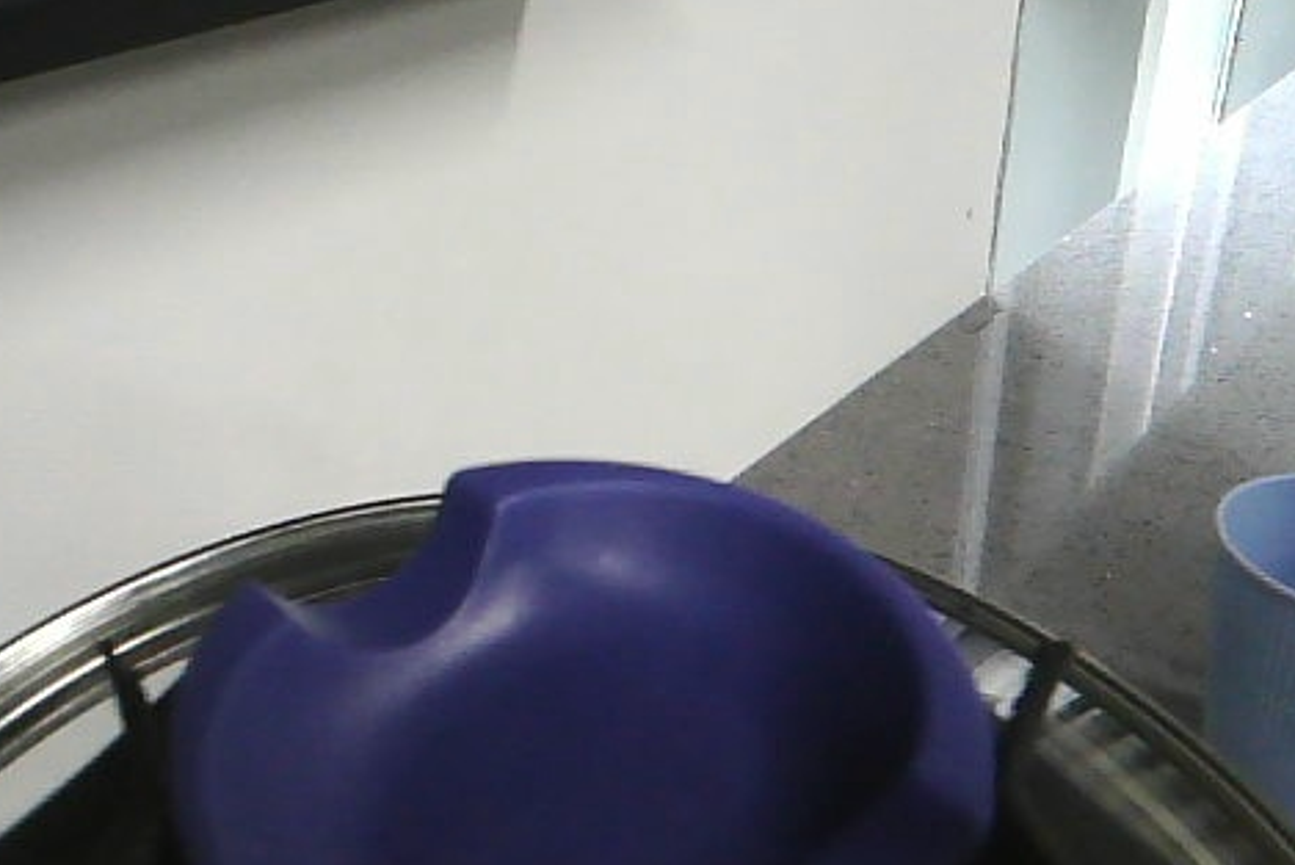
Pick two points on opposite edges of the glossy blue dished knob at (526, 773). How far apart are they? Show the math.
Real size ~ 5.2 cm
Edge pixels: (169, 773), (995, 773)
Size in pixels = 995 - 169 = 826 px
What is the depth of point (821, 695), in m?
0.10
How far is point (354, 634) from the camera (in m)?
0.10
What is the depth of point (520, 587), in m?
0.11
